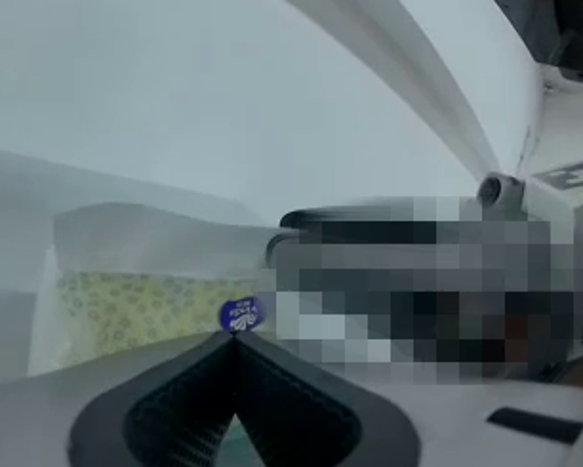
Distance of the point at (39, 162) from the lens?
(A) 88.4 centimeters (B) 180.1 centimeters (C) 43.4 centimeters
=> C
Looking at this photo, would you say the point at (284, 8) is nearer to the camera than the point at (309, 162)?
(A) Yes (B) No
=> A
Which is at less depth: the point at (109, 100) or the point at (454, 178)?
(A) the point at (109, 100) (B) the point at (454, 178)
=> A
Tell me whether the point at (82, 105) is closer to the camera than the point at (385, 94).
(A) No (B) Yes
=> B
